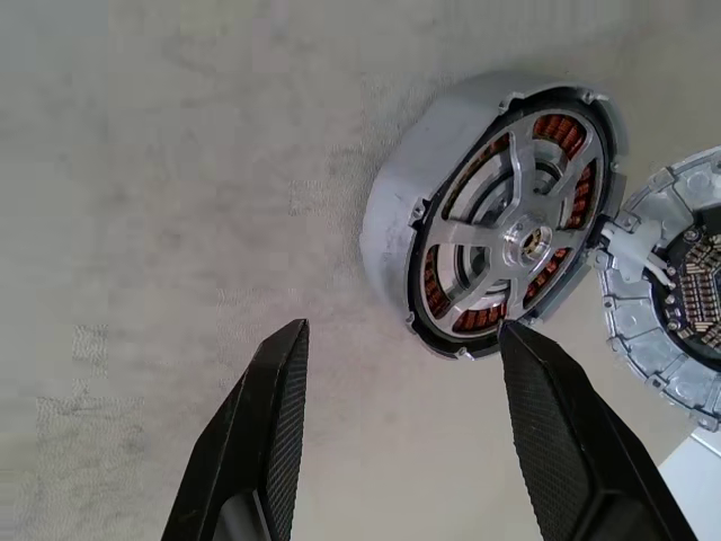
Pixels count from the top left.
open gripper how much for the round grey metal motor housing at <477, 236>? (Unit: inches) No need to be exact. About 4 inches.
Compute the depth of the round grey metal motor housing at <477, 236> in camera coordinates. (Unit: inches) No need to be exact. About 6 inches.
